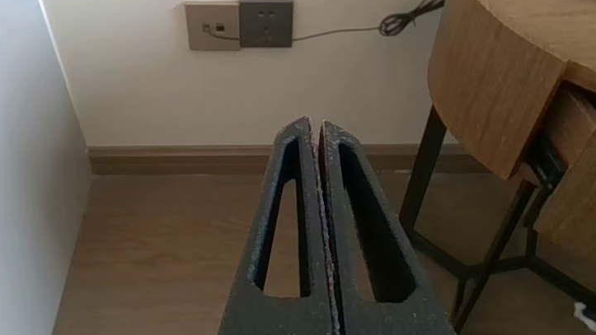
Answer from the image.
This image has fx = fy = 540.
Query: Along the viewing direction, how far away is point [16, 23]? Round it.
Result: Roughly 76 cm
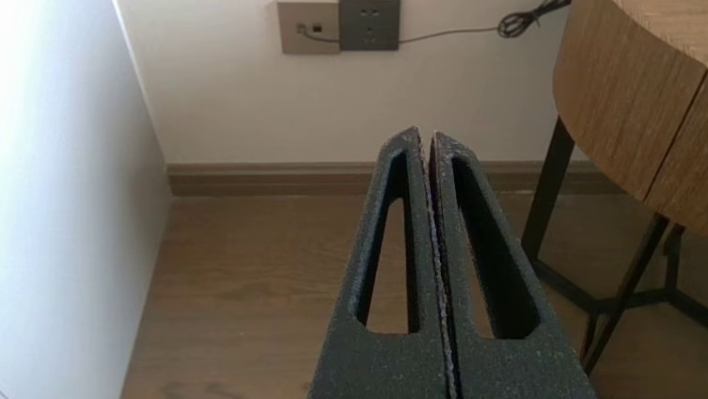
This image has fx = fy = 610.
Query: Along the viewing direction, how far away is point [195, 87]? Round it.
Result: Roughly 101 cm
